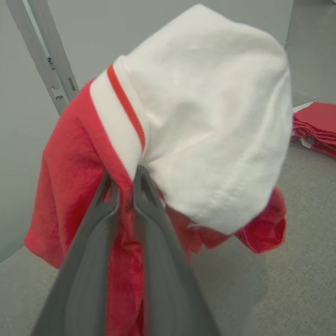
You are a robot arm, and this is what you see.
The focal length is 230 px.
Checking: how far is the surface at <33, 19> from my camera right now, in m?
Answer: approximately 0.42 meters
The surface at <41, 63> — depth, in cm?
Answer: approximately 47 centimeters
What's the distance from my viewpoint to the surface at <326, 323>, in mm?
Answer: approximately 267 millimeters
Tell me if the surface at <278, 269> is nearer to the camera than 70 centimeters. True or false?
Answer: true
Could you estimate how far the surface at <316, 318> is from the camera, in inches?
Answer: approximately 11 inches
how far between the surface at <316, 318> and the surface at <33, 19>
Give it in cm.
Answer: approximately 66 centimeters
